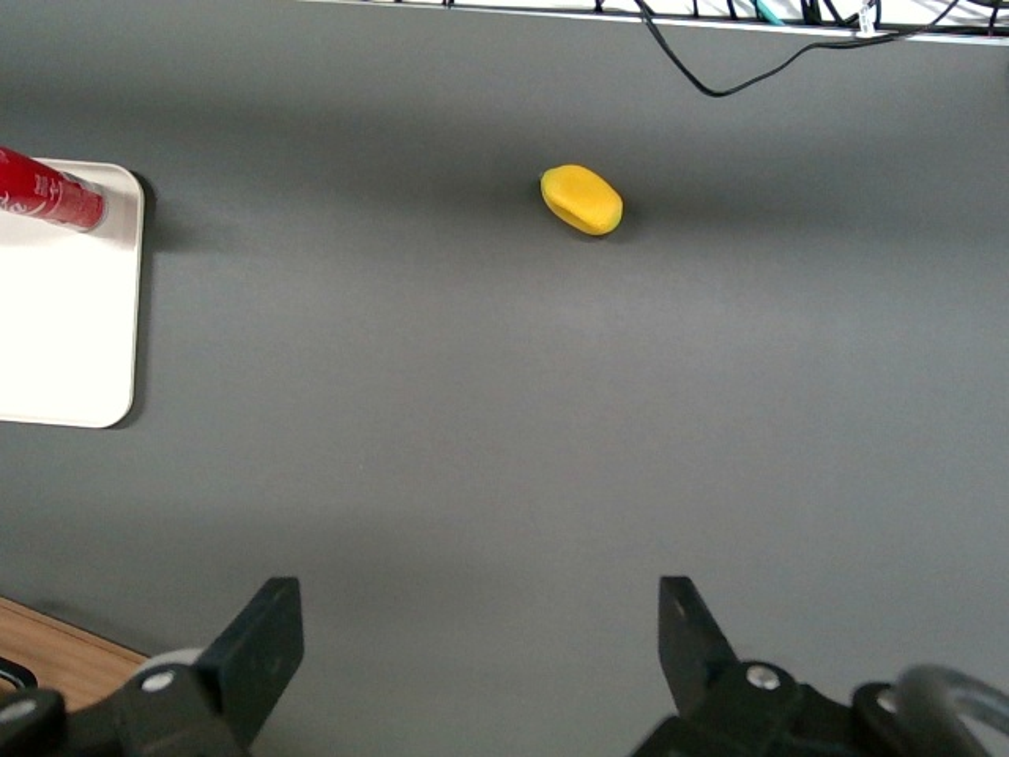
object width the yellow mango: 4.8 cm
